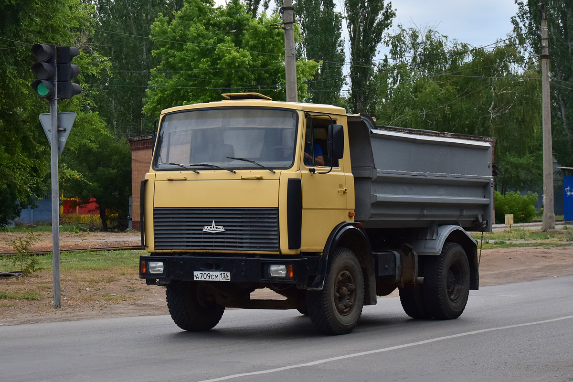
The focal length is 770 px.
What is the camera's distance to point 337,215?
9.51 metres

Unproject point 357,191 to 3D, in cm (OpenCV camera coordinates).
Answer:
(93, 1, 1006)

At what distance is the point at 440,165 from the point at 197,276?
4426 mm

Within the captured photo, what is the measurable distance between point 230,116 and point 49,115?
4.11 metres

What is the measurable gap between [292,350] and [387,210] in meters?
2.76

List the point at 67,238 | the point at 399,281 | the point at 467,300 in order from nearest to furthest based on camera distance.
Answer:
the point at 399,281, the point at 467,300, the point at 67,238

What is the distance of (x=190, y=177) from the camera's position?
9.20 metres

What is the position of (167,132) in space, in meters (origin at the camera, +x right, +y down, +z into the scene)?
(-1.50, -0.74, 9.71)

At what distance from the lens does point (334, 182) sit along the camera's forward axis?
949cm

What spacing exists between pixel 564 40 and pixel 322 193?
56.8m

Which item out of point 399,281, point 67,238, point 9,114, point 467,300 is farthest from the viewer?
point 67,238

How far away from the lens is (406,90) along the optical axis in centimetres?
5262

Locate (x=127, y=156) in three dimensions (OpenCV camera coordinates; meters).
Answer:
(-10.01, -2.18, 48.38)

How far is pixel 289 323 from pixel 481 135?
4136 centimetres

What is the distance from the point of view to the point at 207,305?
10.3 metres

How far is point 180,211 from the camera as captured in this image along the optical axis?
9.24m

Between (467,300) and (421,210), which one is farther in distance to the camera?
(467,300)

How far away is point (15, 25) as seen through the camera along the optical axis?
604 inches

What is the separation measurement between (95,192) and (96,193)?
1.9 inches

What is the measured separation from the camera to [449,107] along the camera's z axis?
51.7 m

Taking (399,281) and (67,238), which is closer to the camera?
(399,281)

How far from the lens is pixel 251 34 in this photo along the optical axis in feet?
141

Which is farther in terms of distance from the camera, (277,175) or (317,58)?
(317,58)
